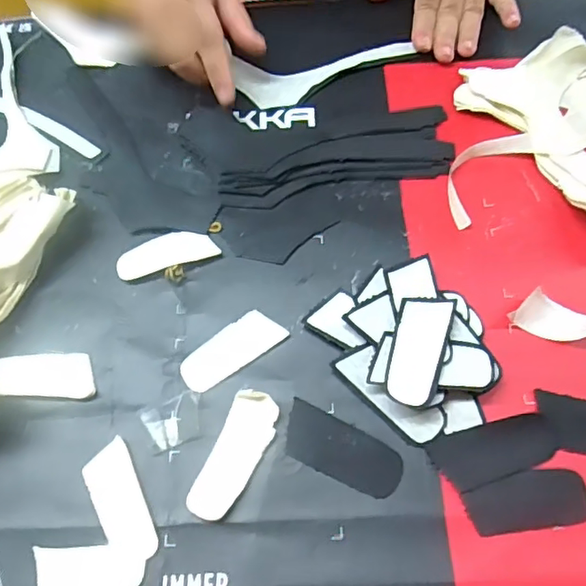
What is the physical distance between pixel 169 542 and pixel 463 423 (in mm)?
185

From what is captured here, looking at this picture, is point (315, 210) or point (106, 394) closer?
point (106, 394)

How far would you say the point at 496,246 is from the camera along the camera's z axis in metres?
0.38

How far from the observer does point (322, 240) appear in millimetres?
383

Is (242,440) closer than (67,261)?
Yes

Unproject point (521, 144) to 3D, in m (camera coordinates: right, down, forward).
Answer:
(0.169, -0.110, 0.407)

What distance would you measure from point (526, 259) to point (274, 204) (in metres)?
0.18

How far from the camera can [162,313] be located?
36.6cm

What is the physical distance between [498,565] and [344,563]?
85 mm

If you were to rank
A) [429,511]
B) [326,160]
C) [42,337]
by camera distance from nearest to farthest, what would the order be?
1. [429,511]
2. [42,337]
3. [326,160]

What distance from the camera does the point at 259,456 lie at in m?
0.33

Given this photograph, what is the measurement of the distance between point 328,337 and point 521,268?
142 mm

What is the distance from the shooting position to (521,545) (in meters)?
0.31

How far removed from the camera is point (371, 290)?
0.35 metres

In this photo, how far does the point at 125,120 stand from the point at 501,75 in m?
0.29

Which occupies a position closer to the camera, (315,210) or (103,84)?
(315,210)

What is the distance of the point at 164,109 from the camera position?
430 mm

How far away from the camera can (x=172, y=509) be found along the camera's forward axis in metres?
0.32

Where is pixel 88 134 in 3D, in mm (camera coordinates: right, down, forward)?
(-157, -122, 422)

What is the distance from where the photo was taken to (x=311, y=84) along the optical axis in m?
0.43

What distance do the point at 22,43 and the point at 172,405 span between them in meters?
0.33

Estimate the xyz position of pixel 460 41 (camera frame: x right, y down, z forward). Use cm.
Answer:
(13.4, -20.2, 44.1)

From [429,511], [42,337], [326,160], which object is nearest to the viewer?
[429,511]
